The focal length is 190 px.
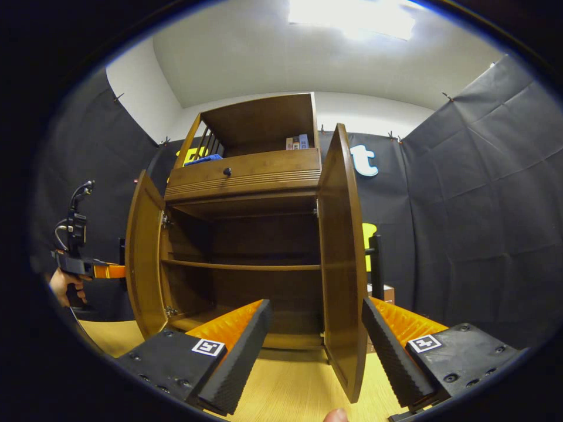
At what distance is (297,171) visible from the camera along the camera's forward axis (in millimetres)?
551

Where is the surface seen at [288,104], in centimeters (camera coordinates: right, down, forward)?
(1.3, -61.9, 82.3)

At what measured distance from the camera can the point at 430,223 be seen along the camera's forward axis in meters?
0.864

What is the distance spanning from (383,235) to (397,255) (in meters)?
0.172

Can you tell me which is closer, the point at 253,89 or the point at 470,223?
the point at 470,223

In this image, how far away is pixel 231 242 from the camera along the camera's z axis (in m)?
0.819

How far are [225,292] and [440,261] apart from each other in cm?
115.4

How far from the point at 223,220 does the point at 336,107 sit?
2.171 m

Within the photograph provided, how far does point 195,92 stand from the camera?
2.033 metres

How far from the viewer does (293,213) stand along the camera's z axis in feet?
2.585

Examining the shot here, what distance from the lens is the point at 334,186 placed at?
0.970 ft

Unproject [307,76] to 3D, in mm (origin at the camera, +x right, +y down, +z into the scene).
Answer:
(246, -2145, 1981)

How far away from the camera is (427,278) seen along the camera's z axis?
79.1cm

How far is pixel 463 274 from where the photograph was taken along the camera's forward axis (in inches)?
21.50

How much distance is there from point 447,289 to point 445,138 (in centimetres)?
102.9

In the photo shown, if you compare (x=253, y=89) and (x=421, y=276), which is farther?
(x=253, y=89)

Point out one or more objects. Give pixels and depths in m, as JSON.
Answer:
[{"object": "brown wooden shoe cabinet", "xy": [244, 176], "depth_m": 0.582}]

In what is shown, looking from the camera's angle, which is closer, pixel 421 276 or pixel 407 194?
pixel 421 276
